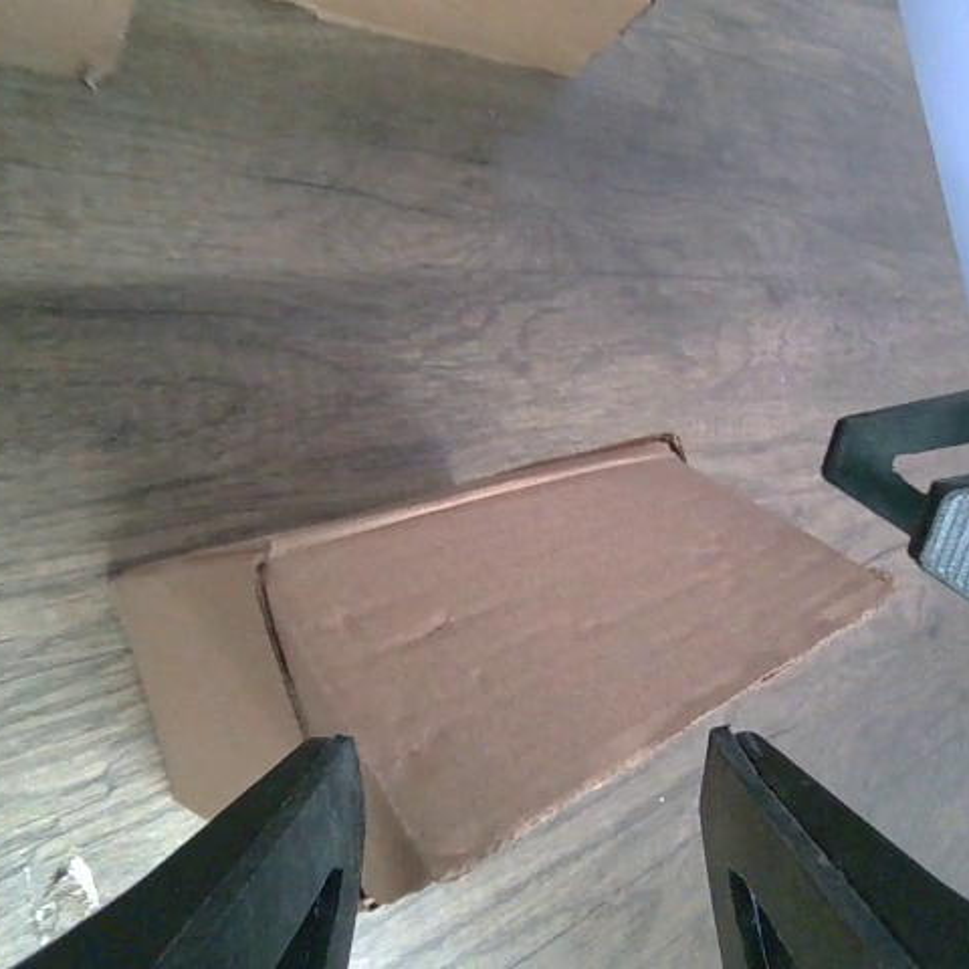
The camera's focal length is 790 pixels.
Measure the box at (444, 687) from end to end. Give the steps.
Real size ≈ 17.1 cm
Opposite edges: (166, 759), (878, 576)
Size in pixels = √((878 - 166)² + (759 - 576)²) = 735 px
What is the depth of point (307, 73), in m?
0.260
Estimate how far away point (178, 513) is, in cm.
21.5
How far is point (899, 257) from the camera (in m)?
0.513
